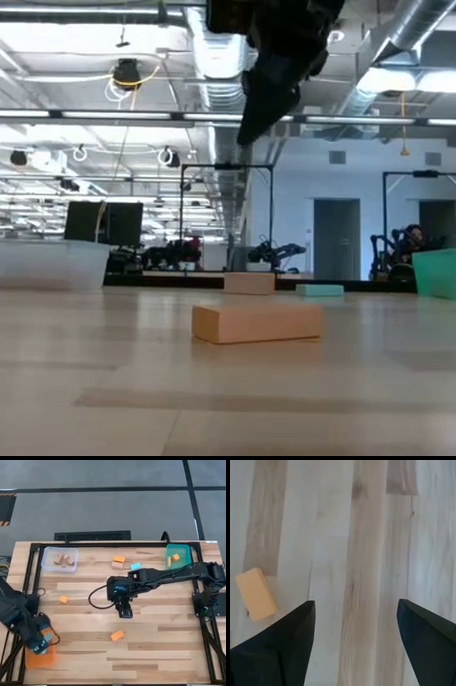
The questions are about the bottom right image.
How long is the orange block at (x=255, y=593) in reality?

About 61mm.

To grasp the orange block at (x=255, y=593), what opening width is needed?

About 34mm.

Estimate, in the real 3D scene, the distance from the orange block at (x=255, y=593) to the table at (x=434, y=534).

About 232mm.

